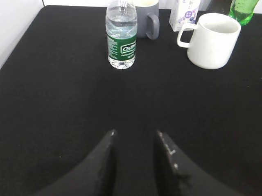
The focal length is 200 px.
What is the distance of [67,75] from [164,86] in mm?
197

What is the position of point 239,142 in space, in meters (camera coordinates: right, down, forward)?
(0.171, 0.080, 0.319)

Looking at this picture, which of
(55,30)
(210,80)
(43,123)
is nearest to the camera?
(43,123)

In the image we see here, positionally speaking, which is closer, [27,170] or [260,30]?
[27,170]

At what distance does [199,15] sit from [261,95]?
31.6 centimetres

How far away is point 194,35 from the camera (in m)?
0.42

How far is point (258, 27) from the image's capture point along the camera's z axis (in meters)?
0.56

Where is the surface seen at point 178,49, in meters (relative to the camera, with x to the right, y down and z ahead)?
(0.111, -0.100, 0.481)

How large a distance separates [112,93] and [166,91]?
0.10 meters

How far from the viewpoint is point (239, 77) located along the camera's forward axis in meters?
0.42

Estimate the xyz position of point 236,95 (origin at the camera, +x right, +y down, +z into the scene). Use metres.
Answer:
(0.201, 0.008, 0.386)

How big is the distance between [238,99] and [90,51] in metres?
0.32

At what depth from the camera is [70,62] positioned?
43.5 centimetres

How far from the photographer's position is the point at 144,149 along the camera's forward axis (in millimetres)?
305

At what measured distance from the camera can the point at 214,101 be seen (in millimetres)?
373

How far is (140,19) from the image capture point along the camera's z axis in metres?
0.47

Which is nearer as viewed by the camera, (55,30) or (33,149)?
(33,149)

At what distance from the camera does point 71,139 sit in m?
0.31

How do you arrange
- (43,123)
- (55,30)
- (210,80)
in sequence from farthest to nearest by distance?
(55,30), (210,80), (43,123)

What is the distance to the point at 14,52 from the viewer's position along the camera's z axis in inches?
17.73

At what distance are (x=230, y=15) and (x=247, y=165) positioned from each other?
0.43 metres

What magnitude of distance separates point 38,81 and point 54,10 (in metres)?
0.29

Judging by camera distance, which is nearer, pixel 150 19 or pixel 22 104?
pixel 22 104
